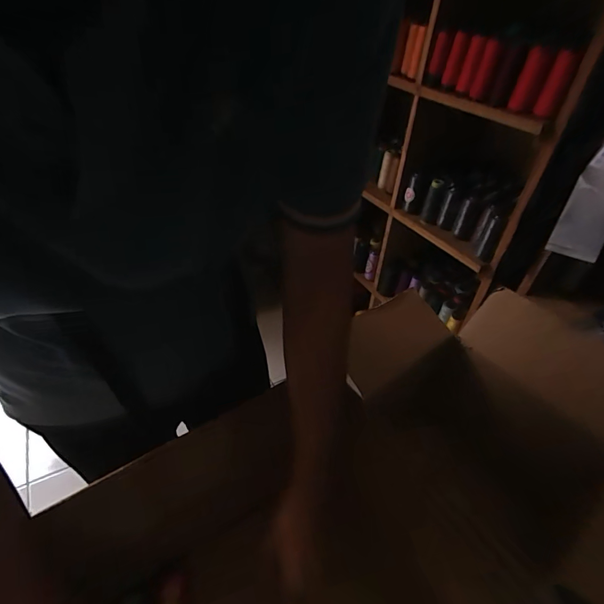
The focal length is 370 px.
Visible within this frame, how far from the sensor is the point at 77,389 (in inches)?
15.18

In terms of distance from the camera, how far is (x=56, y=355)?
0.354 m

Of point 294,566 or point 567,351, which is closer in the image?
point 294,566

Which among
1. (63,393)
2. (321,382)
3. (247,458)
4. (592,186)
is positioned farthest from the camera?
(592,186)

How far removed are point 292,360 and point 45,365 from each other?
9.51 inches

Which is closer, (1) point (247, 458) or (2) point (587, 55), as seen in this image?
(1) point (247, 458)

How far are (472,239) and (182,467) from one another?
81.9cm

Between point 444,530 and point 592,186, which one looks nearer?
point 592,186

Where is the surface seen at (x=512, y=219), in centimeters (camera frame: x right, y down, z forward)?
(45.0, -17.6, 79.6)

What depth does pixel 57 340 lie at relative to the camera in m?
0.338

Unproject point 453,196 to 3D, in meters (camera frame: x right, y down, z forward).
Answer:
(0.385, -0.268, 0.947)

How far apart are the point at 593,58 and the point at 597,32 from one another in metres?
0.035

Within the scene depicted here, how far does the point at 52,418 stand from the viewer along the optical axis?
42.2 cm

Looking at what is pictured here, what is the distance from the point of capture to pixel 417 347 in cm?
71.8

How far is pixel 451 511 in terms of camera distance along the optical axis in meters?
0.681

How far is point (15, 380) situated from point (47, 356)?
6.6 cm

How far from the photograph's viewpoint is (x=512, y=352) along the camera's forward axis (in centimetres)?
66.0

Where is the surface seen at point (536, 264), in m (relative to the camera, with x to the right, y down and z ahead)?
(0.483, -0.076, 0.767)

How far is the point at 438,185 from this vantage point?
37.77 inches

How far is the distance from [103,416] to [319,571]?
28.9 cm

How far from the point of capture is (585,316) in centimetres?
74.3

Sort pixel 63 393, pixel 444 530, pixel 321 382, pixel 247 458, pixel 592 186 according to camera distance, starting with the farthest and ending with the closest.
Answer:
pixel 444 530
pixel 592 186
pixel 247 458
pixel 63 393
pixel 321 382

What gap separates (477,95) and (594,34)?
0.663 ft
